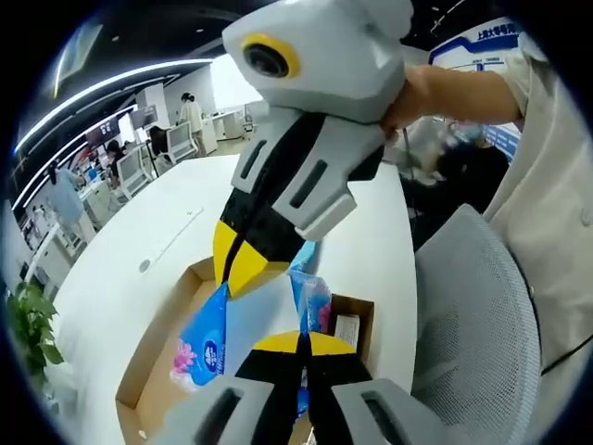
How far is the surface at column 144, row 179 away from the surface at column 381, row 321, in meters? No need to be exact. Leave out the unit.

2.83

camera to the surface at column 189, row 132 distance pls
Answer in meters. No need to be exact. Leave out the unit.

2.21

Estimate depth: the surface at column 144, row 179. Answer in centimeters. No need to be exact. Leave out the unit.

178

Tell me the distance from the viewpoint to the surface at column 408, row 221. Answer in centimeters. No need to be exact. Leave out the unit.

44

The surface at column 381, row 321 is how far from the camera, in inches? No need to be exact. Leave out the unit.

11

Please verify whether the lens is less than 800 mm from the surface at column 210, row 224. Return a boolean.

true

